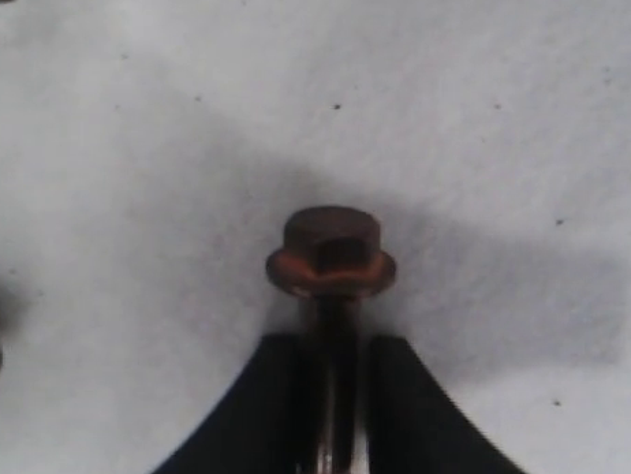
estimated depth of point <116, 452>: 12.1 cm.
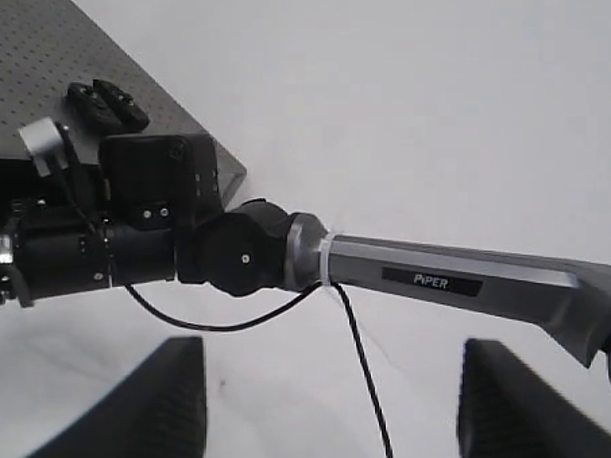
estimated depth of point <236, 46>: 103.2 cm.
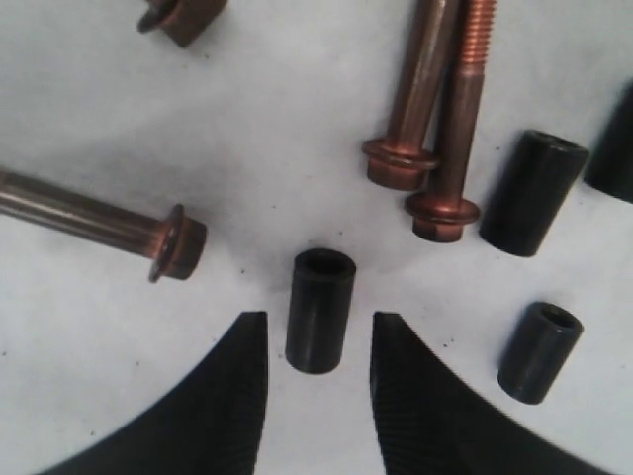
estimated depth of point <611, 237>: 17.0 cm.
